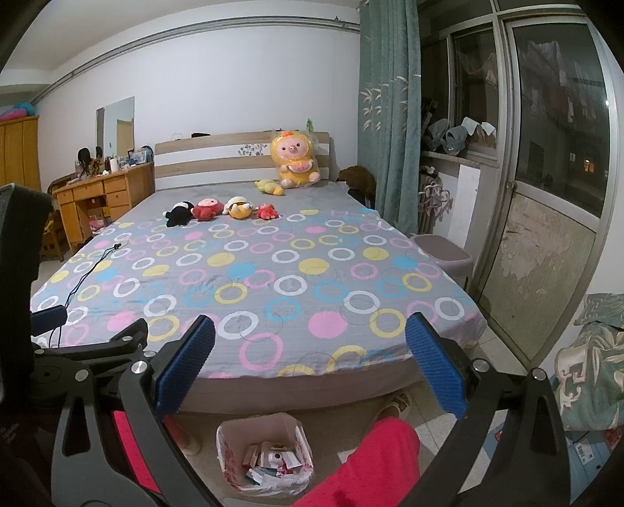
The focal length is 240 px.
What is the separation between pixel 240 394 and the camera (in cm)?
49.4

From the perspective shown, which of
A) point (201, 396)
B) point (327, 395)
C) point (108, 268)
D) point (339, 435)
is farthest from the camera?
point (108, 268)

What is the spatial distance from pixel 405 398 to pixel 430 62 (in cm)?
207.1

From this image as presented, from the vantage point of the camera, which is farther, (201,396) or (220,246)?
(220,246)

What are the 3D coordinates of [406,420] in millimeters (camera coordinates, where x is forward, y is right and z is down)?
(686, 355, 638)

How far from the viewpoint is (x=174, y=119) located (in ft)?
6.06

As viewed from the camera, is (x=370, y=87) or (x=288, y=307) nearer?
(x=288, y=307)

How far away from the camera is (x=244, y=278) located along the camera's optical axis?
768mm

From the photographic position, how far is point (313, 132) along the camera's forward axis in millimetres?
2107

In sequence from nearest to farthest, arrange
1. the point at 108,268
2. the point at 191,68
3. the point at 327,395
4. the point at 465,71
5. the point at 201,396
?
the point at 201,396 → the point at 327,395 → the point at 108,268 → the point at 465,71 → the point at 191,68

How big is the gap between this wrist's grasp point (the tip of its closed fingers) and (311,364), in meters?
0.42

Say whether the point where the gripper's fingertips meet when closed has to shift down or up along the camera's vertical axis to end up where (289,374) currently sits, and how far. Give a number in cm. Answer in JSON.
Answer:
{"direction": "down", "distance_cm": 23.0}

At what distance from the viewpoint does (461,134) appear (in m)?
1.15

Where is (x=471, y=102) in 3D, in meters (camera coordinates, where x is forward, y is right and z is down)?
(1.108, 1.055, -0.983)

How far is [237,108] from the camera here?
1933mm

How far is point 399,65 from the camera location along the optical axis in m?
1.14

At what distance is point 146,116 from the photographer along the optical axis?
5.747 ft

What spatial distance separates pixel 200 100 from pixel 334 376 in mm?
2477

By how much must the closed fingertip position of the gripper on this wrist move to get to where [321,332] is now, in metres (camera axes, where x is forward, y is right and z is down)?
(0.429, 0.019, 0.163)

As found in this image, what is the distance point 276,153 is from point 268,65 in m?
0.97

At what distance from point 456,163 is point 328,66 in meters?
1.59

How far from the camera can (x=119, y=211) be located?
1658 mm

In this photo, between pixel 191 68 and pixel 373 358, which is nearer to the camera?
pixel 373 358

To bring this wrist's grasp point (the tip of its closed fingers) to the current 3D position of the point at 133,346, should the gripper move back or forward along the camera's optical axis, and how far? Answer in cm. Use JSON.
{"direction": "back", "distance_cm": 3.0}

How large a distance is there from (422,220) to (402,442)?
146.3cm

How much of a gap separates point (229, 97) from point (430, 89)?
1.77 metres

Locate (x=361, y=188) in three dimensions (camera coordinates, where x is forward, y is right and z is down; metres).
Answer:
(1.976, 0.415, -0.528)
